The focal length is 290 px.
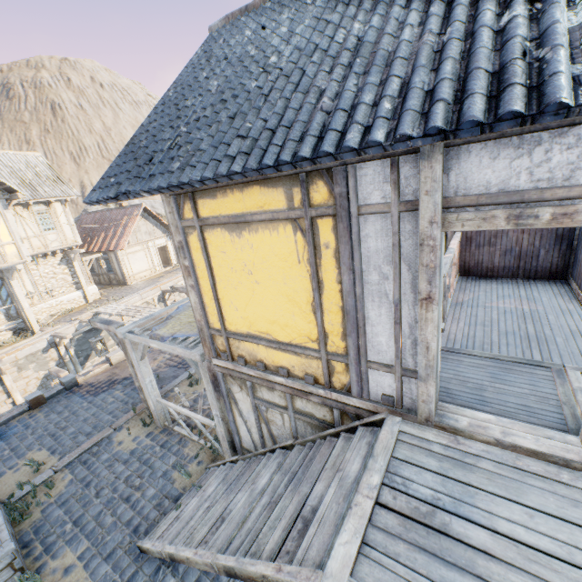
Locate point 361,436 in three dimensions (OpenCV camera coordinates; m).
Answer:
(0.82, 1.70, 3.39)

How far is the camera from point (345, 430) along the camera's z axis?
3.75 meters

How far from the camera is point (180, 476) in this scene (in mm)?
6480

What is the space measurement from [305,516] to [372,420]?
122 cm

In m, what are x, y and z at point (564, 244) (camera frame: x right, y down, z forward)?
(5.75, -0.99, 6.12)

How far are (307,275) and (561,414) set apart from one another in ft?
10.5

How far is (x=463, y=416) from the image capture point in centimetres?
316

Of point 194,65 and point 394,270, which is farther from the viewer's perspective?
point 194,65

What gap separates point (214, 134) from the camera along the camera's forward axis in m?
3.35

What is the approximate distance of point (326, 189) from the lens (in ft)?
9.64

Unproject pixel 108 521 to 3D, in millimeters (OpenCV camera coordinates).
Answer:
(-3615, 4571, 5770)

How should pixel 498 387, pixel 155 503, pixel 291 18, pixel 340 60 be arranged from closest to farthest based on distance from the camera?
pixel 340 60, pixel 498 387, pixel 291 18, pixel 155 503

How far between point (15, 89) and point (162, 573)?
106886 mm

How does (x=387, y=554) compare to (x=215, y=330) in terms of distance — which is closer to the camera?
(x=387, y=554)

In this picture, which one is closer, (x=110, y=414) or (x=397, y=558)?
(x=397, y=558)

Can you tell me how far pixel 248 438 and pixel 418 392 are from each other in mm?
3576

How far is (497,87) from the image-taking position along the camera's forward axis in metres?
1.74

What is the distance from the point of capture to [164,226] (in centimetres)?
2652

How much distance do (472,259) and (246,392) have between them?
616cm

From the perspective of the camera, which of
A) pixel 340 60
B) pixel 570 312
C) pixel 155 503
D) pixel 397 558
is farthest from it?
pixel 155 503

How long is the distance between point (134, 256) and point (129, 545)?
886 inches

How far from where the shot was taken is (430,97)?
1.97m

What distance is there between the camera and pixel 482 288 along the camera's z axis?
6512 millimetres
